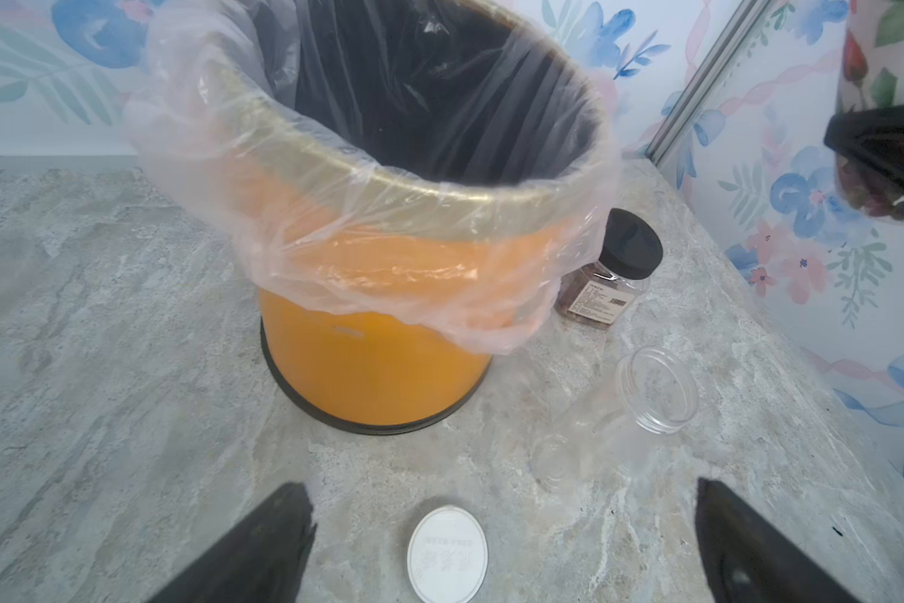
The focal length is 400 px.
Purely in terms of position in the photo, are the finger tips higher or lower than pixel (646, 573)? In the photo, the finger tips appear higher than pixel (646, 573).
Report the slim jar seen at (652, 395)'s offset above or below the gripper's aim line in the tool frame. In the gripper's own frame, the vertical correction needed to align with the slim jar seen at (652, 395) is 9.9 cm down.
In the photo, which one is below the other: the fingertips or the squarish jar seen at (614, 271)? In the photo, the fingertips are below the squarish jar seen at (614, 271).
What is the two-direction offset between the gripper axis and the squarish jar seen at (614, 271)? Move the gripper 11.8 cm right and 10.7 cm down.
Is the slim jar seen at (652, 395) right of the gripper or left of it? That's right.
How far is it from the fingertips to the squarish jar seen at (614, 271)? My estimate: 35.5 cm.
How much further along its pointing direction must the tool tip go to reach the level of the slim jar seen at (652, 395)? 13.7 cm forward.
